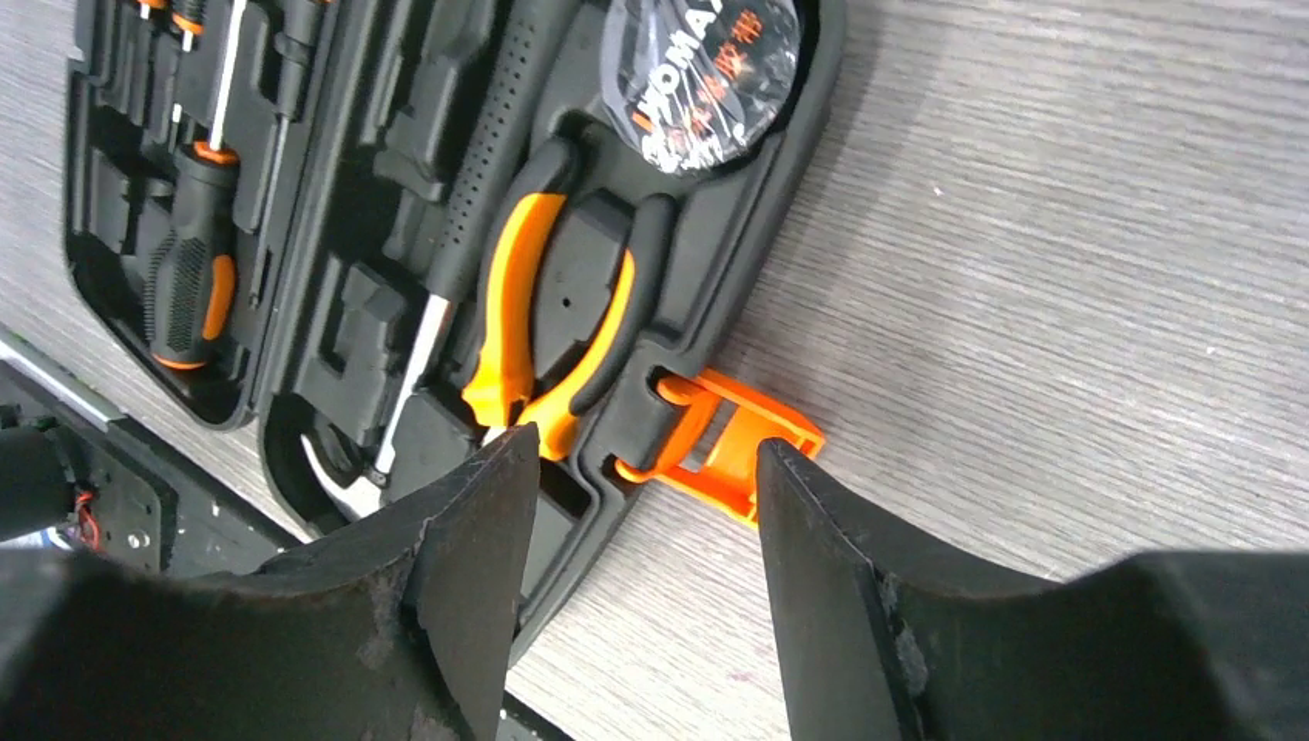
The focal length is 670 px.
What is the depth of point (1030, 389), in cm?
16.5
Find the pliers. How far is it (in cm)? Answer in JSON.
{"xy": [497, 392], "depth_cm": 20.8}
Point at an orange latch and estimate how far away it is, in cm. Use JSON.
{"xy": [720, 485], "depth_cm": 19.8}
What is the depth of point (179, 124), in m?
0.268
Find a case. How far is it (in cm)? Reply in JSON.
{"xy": [439, 85], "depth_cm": 19.9}
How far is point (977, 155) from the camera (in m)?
0.161
